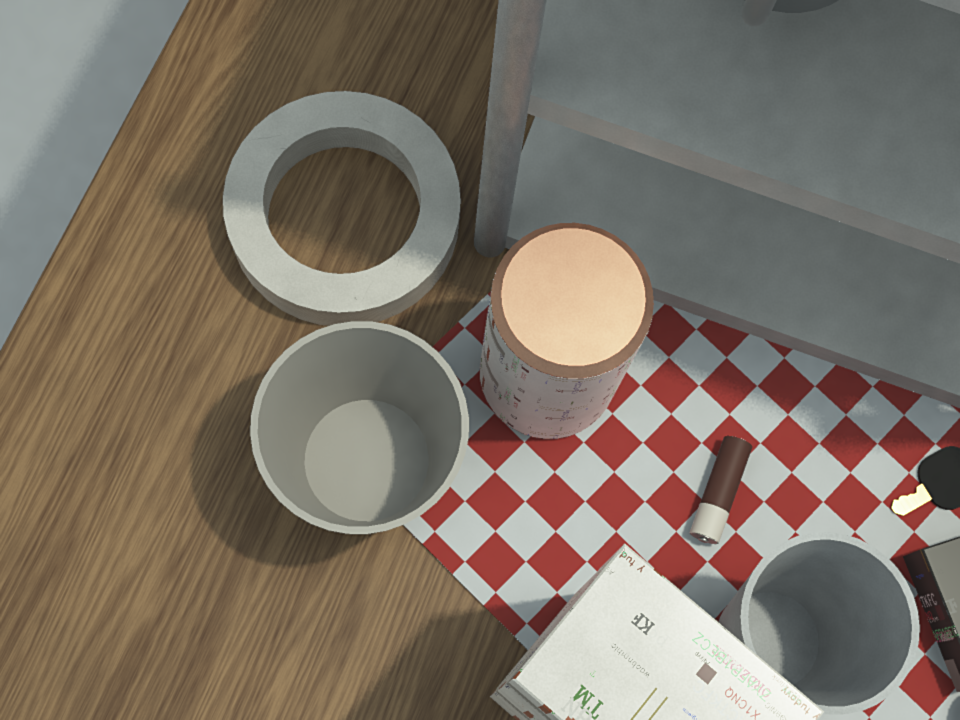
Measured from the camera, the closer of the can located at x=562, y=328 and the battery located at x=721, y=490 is the can.
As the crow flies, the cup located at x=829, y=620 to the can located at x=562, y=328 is 195 mm.
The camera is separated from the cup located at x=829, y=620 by 635 mm.
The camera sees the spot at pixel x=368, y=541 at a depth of 659 mm.
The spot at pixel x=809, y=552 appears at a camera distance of 583 mm.
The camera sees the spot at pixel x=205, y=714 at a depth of 636 mm.
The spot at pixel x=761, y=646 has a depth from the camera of 648 mm.
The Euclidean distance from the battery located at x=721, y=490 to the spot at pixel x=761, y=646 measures 73 mm.
